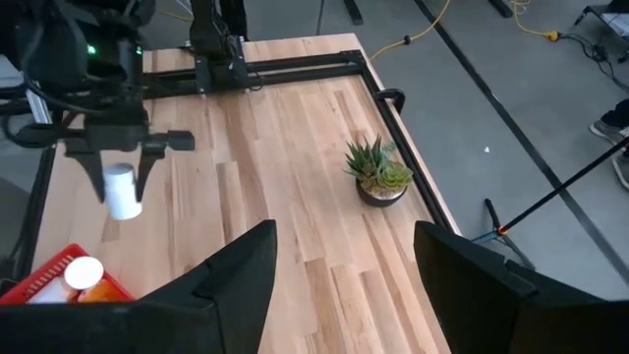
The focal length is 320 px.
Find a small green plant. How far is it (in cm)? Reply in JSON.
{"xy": [383, 176], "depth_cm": 60.2}
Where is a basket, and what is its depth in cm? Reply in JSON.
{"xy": [25, 290], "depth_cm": 46.5}
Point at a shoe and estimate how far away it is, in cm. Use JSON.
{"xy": [603, 131], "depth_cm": 207.9}
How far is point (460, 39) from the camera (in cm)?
252.4
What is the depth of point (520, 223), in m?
1.647
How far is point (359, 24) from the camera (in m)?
2.517
